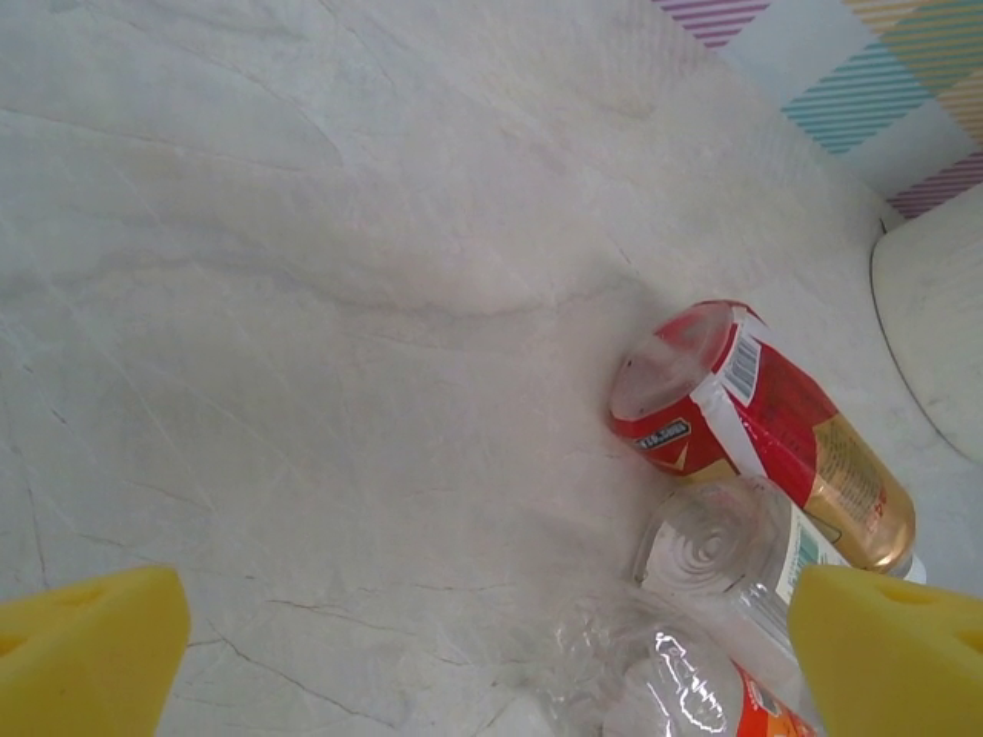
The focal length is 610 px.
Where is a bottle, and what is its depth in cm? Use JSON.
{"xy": [711, 403], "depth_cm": 22.9}
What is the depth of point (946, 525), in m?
0.43
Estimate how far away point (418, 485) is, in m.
0.21
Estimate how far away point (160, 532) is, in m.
0.17
